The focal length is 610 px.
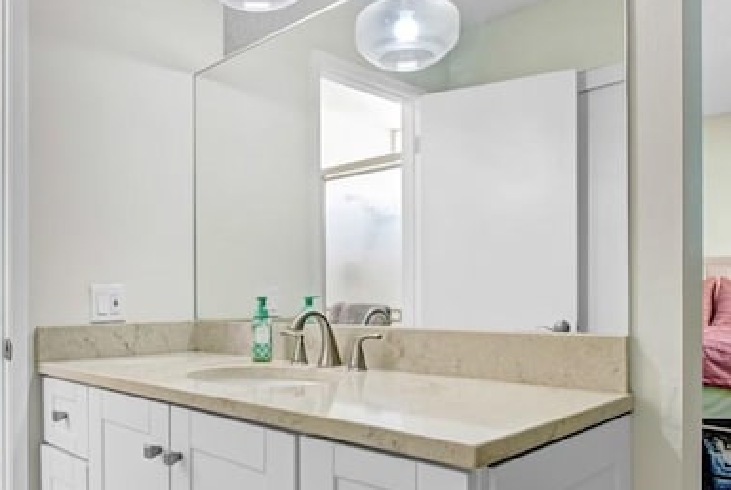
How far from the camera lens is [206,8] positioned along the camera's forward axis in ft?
7.40

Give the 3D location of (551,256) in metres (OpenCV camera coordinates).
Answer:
(0.40, 0.03, 1.42)

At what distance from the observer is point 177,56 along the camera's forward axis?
2.17 metres

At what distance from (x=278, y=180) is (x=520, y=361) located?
1088mm

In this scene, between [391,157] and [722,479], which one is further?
[722,479]

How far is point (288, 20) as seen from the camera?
2200mm

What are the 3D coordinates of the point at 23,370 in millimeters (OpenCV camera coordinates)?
(-993, 363, 1654)

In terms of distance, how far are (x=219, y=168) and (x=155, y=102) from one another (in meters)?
0.31

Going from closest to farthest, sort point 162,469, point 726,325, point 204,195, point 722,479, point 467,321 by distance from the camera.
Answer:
point 162,469 → point 467,321 → point 204,195 → point 722,479 → point 726,325

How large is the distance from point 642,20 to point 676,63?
114 millimetres

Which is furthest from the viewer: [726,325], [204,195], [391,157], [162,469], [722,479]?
[726,325]

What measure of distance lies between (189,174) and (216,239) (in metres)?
0.25

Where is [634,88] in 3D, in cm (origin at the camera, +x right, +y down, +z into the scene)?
(51, -29, 128)

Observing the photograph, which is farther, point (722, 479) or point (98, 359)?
point (722, 479)

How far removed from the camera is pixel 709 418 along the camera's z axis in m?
3.36

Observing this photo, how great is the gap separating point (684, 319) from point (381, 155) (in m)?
0.93

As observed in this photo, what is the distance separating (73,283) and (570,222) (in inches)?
55.2

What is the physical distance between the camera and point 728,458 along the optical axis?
3290mm

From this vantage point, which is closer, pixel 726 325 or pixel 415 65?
pixel 415 65

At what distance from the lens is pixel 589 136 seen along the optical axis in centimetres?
137

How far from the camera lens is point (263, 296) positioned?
2063mm

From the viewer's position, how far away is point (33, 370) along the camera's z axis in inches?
66.1

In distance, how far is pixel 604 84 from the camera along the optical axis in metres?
1.35
